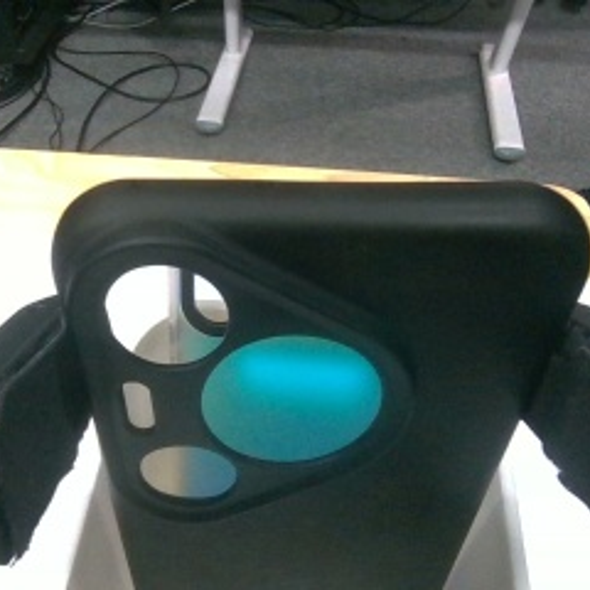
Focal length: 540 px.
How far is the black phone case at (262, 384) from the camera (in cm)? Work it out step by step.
Real size ≈ 7.2 cm
Endpoints: (87, 384), (537, 384)
Size in the image = 537 − 87 = 450 px
Depth = focal length × real size ÷ size in the image = 540 × 7.2 ÷ 450 = 8.6 cm
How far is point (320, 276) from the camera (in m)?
0.075
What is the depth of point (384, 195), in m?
0.074
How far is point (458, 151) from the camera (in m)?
1.356
